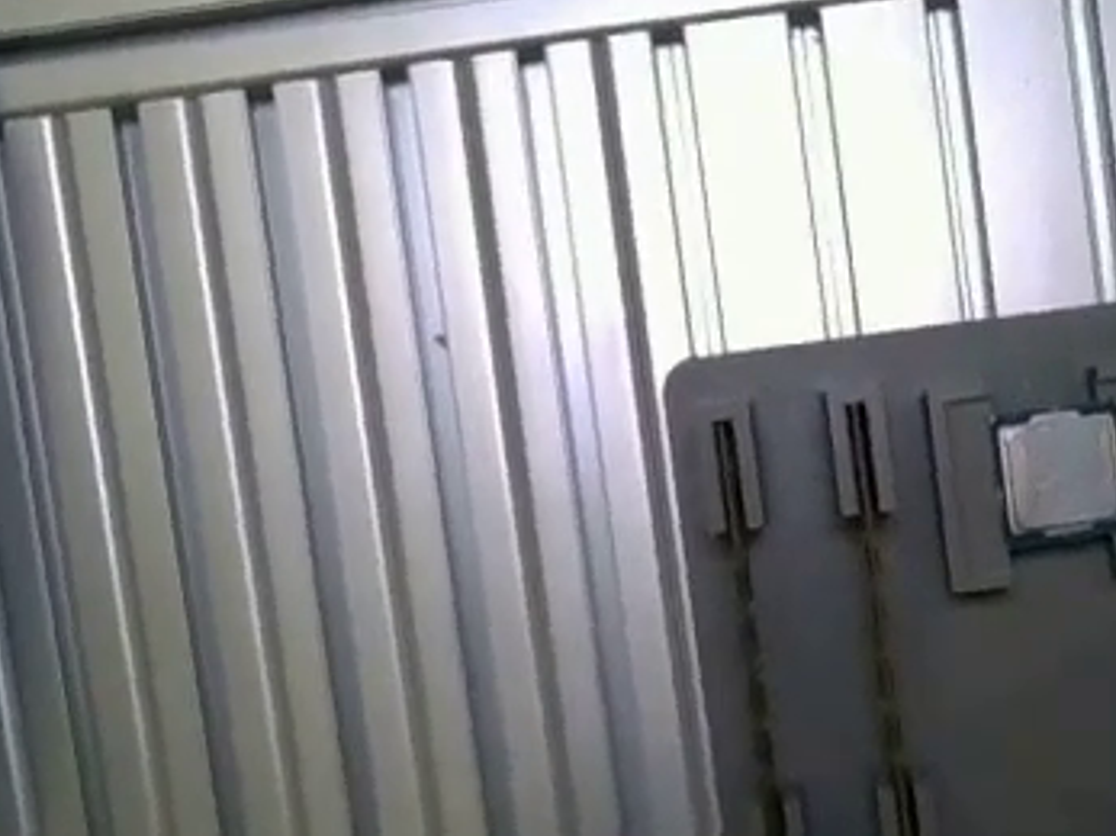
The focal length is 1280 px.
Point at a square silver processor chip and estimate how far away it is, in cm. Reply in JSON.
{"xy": [1059, 458], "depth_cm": 34.7}
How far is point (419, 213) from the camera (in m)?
0.37
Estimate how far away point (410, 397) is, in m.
0.37
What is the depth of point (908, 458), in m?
0.36
